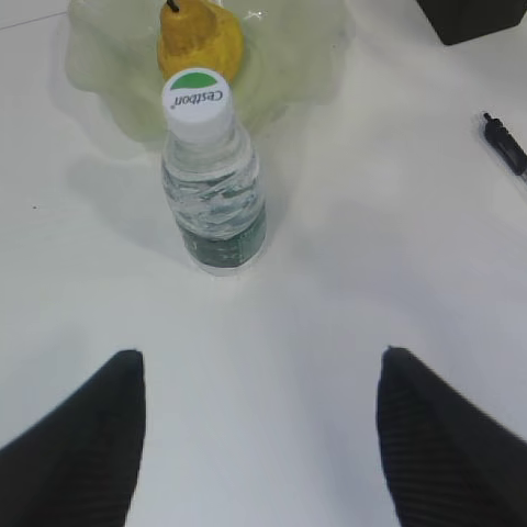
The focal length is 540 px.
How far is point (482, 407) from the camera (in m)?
0.36
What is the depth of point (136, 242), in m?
0.41
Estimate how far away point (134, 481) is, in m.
0.11
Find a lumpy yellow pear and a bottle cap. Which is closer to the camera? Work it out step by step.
Lumpy yellow pear: at (200, 32), depth ~ 39.5 cm
Bottle cap: at (198, 101), depth ~ 24.1 cm
Comparison: 24.1 < 39.5
Closer: bottle cap
